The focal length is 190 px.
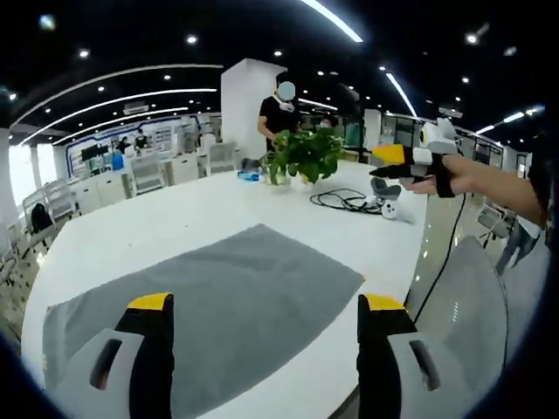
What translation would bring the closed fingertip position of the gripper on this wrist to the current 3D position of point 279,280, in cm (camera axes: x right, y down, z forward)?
(1.4, 8.4, 22.2)

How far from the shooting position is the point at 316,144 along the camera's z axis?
0.704m

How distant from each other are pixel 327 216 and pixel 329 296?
337 millimetres

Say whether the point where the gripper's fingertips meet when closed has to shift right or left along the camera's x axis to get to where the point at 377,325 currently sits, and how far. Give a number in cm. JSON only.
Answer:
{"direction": "right", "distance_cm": 5.4}

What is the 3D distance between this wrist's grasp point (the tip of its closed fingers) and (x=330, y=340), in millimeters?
191

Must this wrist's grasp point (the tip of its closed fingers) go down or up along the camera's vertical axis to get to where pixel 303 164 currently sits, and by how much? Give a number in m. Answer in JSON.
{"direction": "up", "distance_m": 0.245}

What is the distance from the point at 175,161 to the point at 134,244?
2411mm

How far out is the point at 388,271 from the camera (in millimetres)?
343

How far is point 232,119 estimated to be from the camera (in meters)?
3.419

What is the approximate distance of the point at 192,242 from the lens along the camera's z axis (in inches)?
18.36

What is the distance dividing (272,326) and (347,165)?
1558 millimetres

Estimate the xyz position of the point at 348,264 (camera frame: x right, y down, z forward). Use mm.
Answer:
(167, 118, 380)

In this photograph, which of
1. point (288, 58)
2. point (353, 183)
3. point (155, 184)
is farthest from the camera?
point (288, 58)

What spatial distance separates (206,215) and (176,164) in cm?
231.0

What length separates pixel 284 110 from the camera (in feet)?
5.279

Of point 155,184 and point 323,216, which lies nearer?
point 323,216

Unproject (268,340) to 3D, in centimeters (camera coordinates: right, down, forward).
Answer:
(-0.7, 18.9, 22.7)

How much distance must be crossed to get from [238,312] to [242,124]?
3.488 meters

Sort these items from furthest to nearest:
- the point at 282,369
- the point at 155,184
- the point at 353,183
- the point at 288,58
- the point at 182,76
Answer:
the point at 182,76 > the point at 288,58 > the point at 155,184 > the point at 353,183 > the point at 282,369

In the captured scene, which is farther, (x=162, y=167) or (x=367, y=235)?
(x=162, y=167)

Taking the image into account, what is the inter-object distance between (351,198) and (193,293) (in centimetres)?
69.3

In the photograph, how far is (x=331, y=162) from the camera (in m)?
0.711

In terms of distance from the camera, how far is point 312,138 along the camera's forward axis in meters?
0.708

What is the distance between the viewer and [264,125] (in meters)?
1.663

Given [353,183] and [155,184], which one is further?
[155,184]

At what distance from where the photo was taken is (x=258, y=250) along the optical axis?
0.441 meters

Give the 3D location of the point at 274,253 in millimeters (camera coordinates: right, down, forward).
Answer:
(3, 96, 427)
